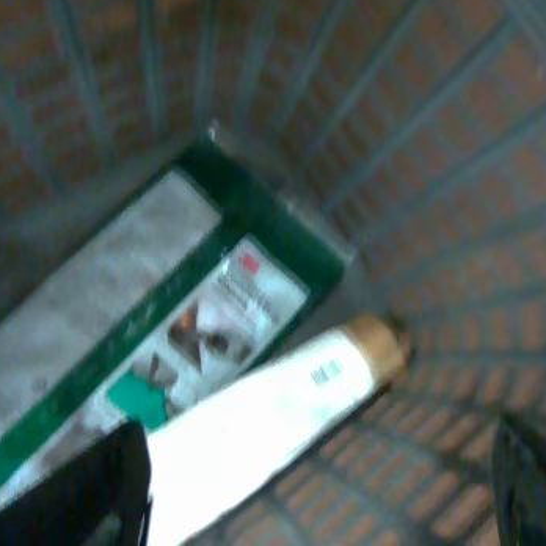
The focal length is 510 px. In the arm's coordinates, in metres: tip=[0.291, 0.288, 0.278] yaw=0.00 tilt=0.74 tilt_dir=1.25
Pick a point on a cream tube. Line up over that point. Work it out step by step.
Cream tube: at (236, 438)
Going straight down, the gripper lands at: (219, 406)
Offset right in the image ≈ 0.010 m
Offset up in the image ≈ -0.018 m
Image right, in the arm's axes = (cos(yaw), sin(yaw)) = (cos(0.00), sin(0.00)) = (1.000, 0.000)
Image up, in the arm's axes = (-sin(yaw), cos(yaw)) = (0.000, 1.000)
Move = offset right × image right + offset up × image up = 0.010 × (1.000, 0.000) + (-0.018) × (0.000, 1.000) = (0.010, -0.018) m
Goal = tip + move = (0.291, 0.288) + (0.010, -0.018) = (0.301, 0.270) m
Distance to move = √(0.010² + (-0.018)²) = 0.021 m
Lined up before moving (within 0.02 m)? 0.021 ≥ 0.02, so no
